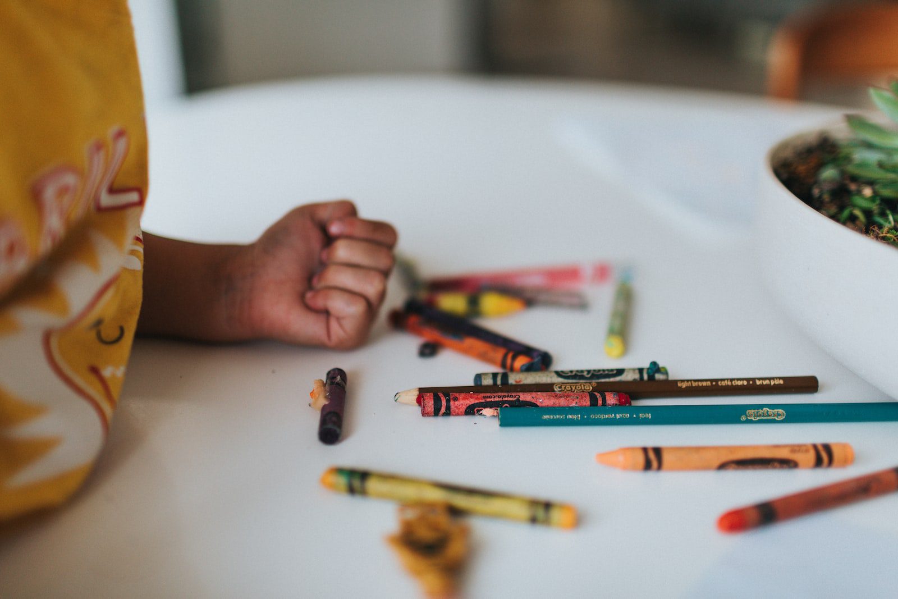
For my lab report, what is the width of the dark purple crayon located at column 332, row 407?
0.007m
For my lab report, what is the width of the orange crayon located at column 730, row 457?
0.007m
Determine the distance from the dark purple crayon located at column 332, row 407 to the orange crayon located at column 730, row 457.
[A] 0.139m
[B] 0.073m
A
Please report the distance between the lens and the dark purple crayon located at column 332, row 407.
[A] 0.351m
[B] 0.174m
A
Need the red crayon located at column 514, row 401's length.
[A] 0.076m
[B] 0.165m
A
